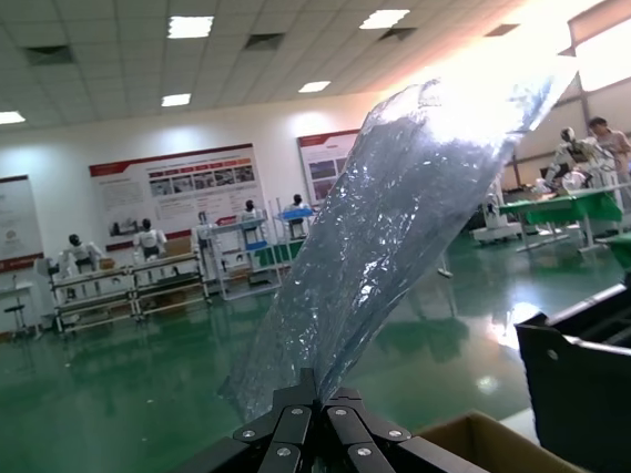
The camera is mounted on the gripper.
How far is the spot at x=314, y=69 from me, looking through this camera? No need to be exact.
6.8 m
please estimate depth for the spot at x=332, y=52
No need to be exact.
6.4 m
i need the depth for the spot at x=565, y=374
No need to be exact.
0.5 m
What distance separates the spot at x=70, y=4 from the camera? No need to be exact.
4.0 m
Please estimate how far the spot at x=582, y=0 lies from the spot at x=24, y=188. No need to be exact.
8.8 m
camera to the spot at x=414, y=402 distance pls
No need to be exact.
2.3 m
Would the spot at x=582, y=0 be more than 10 m from the camera in this shot? Yes or no?
No
